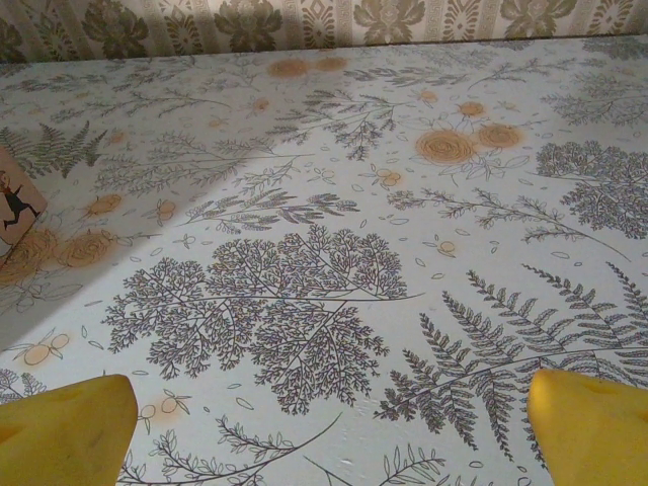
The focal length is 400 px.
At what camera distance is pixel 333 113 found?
31.3cm

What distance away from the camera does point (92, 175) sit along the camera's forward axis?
281 millimetres

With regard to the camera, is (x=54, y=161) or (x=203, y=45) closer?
(x=54, y=161)

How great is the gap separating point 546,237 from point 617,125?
0.442 feet

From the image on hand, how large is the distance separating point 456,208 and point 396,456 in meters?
0.143

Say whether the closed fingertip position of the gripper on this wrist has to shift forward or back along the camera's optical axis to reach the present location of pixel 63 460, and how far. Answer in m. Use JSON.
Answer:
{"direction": "back", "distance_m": 0.023}

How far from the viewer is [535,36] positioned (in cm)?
39.0

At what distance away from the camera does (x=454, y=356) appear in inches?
6.90

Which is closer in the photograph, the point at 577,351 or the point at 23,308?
the point at 577,351

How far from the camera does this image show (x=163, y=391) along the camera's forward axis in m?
0.173

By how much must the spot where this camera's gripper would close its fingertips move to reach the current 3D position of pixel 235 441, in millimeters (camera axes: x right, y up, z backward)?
(-37, -44, -64)

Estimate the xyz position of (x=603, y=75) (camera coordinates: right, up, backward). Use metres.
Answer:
(0.232, 0.139, -0.326)

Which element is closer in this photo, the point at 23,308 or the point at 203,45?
the point at 23,308

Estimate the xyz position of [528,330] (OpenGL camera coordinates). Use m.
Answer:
(0.093, -0.041, -0.181)

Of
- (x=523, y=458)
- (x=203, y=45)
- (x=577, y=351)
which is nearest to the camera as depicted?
(x=523, y=458)

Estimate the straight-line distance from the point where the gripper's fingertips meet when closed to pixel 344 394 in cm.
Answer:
8.0

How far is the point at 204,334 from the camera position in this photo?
0.626 ft

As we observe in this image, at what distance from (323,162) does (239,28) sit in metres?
0.217

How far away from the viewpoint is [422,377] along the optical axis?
170 mm

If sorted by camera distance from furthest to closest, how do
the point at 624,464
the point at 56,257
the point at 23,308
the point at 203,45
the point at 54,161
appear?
the point at 203,45, the point at 54,161, the point at 56,257, the point at 23,308, the point at 624,464

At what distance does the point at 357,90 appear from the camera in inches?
13.16

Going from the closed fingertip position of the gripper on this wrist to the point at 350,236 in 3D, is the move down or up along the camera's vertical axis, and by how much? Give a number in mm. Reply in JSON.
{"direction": "up", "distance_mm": 39}

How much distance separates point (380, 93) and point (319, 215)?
0.148 metres

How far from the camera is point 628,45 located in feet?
1.181

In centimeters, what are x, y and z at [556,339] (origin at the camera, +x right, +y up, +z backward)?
(10.4, -4.4, -17.7)

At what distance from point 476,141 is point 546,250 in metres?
0.102

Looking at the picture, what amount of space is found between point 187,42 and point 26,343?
33.4cm
